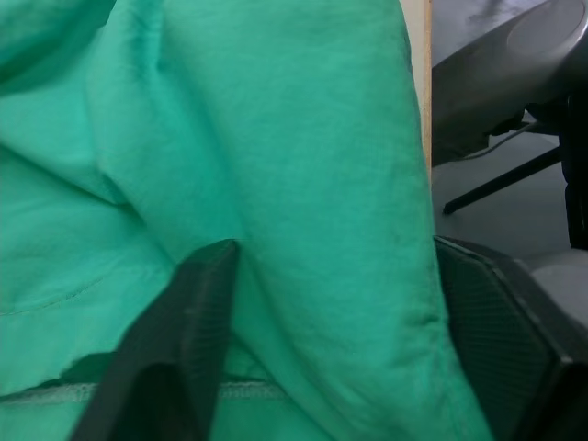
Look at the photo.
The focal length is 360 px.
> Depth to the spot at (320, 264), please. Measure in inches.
Close to 3.0 in.
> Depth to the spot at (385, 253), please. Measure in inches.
Close to 3.0 in.
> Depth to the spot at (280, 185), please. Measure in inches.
Close to 3.2 in.
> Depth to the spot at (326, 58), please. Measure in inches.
Close to 3.3 in.
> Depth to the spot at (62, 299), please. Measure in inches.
Close to 3.9 in.
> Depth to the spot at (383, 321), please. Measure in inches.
Close to 2.9 in.
